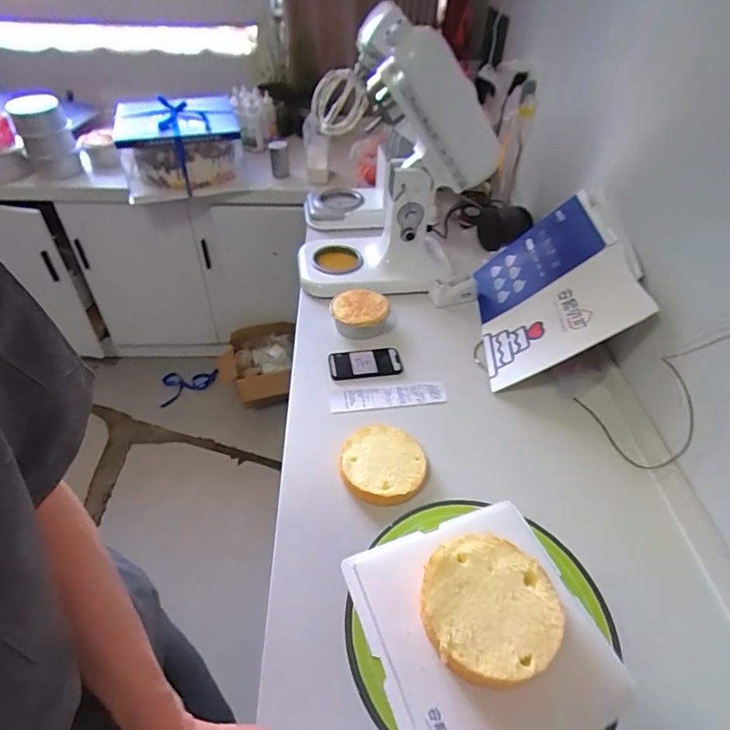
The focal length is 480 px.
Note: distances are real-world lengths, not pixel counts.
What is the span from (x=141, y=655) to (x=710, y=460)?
0.79 m

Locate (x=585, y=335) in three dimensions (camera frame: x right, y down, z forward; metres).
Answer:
(0.408, -0.055, 0.879)

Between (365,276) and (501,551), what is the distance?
2.552 ft

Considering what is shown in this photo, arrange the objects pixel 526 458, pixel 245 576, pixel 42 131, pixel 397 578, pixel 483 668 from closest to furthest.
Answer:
pixel 483 668, pixel 397 578, pixel 526 458, pixel 42 131, pixel 245 576

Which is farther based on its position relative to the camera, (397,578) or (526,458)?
(526,458)

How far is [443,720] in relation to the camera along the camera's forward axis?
1.457 feet

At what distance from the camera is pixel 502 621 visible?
1.583 ft

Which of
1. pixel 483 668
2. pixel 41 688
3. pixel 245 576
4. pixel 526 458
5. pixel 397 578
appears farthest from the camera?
pixel 245 576

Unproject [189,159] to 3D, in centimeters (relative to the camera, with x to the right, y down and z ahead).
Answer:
(-52.7, -61.5, 142.8)

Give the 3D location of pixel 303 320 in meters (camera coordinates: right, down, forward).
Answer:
(-0.143, -0.103, 1.101)

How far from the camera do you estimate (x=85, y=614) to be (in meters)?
0.36

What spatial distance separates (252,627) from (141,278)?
4.224ft

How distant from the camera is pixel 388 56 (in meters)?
0.94

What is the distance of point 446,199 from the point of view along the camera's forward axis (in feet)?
4.91

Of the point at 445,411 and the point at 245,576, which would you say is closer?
the point at 445,411

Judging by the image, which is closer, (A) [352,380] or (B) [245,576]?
(A) [352,380]

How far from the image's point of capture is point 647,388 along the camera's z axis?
2.865ft

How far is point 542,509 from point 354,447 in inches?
14.59

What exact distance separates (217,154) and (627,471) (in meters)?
1.42

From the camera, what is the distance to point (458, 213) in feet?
4.75

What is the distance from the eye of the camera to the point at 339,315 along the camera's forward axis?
1.04m

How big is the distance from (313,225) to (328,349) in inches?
19.89

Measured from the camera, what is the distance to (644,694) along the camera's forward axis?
2.275 feet
